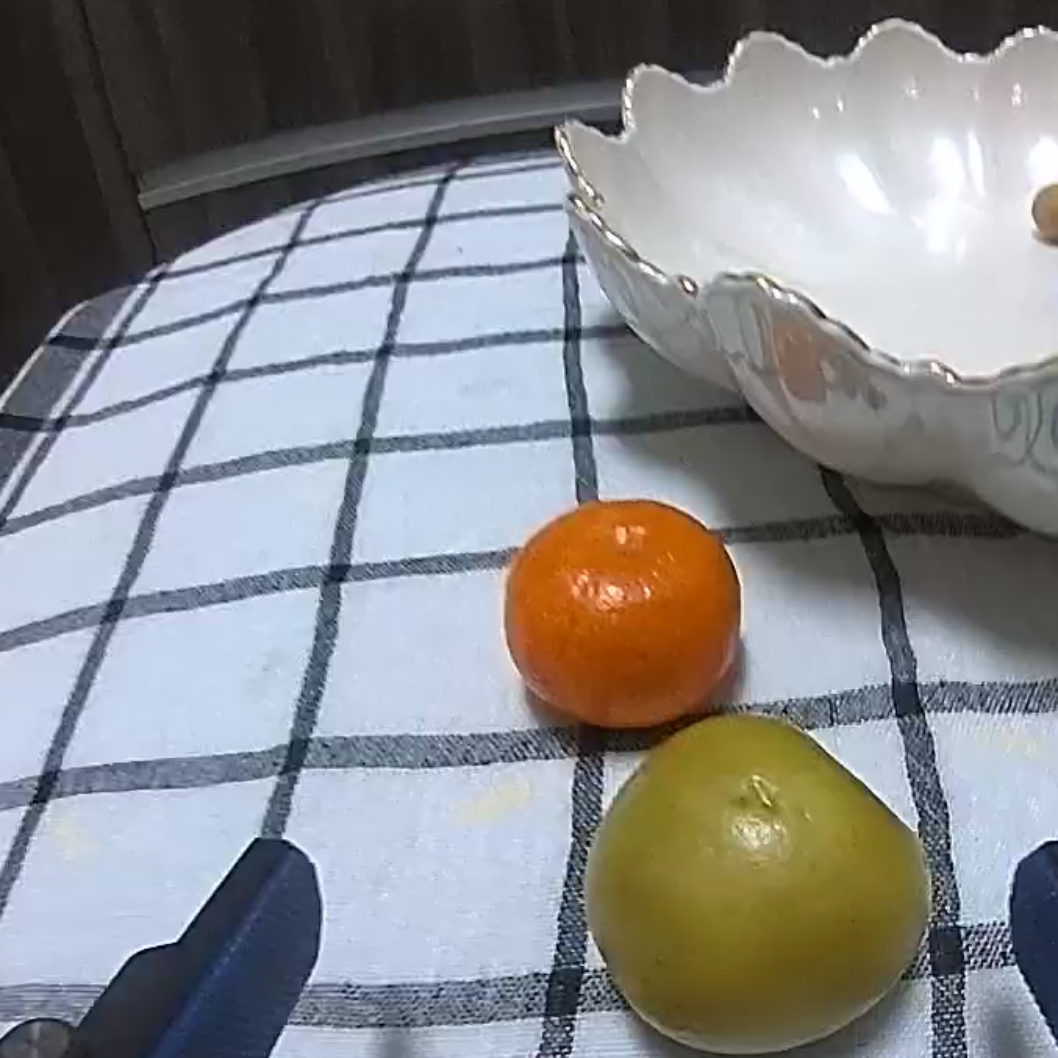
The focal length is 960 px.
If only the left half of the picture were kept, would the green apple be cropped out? yes
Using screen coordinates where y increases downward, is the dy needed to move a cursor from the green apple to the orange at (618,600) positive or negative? negative
